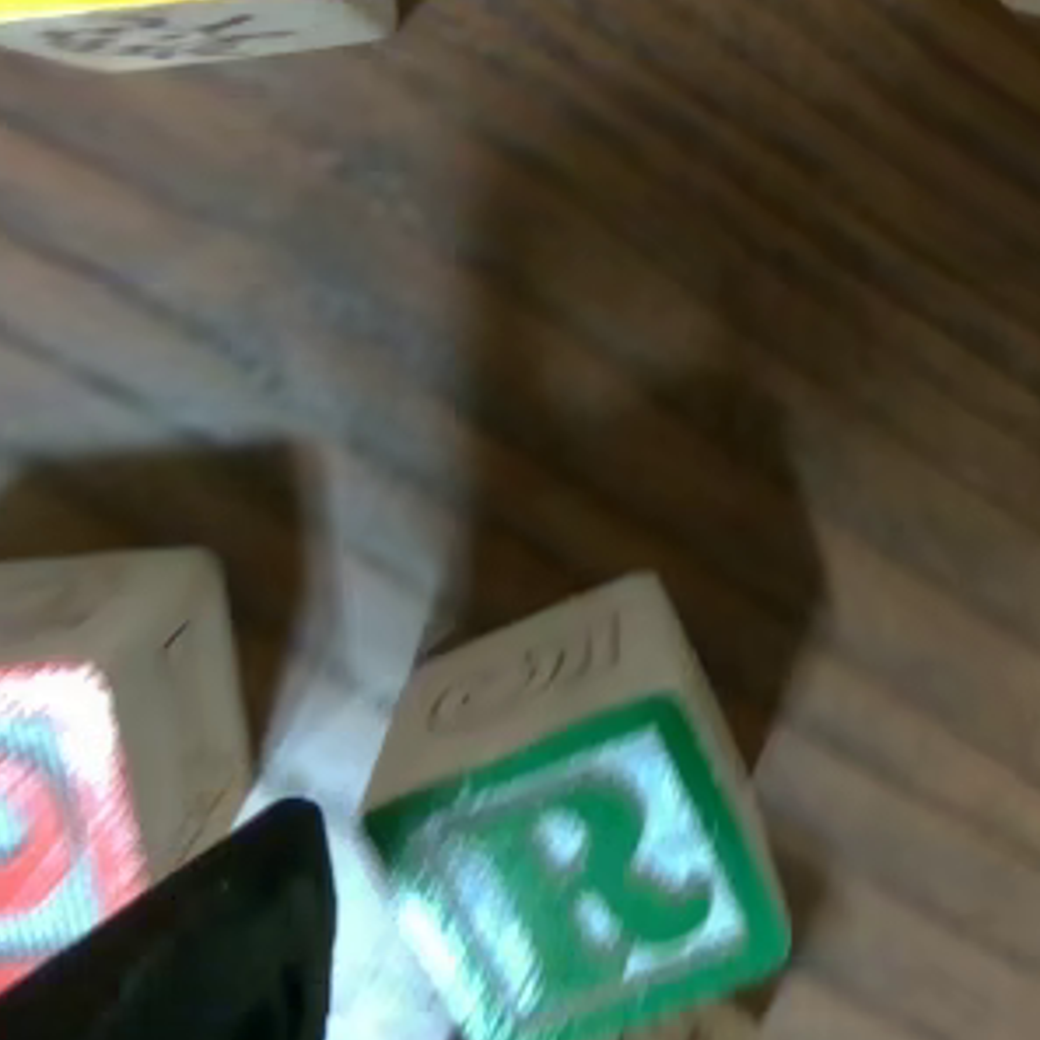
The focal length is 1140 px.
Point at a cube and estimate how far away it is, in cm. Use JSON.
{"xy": [565, 835], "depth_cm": 9.7}
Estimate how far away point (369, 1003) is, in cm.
13.3
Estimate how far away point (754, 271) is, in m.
0.117
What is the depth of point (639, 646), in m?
0.106
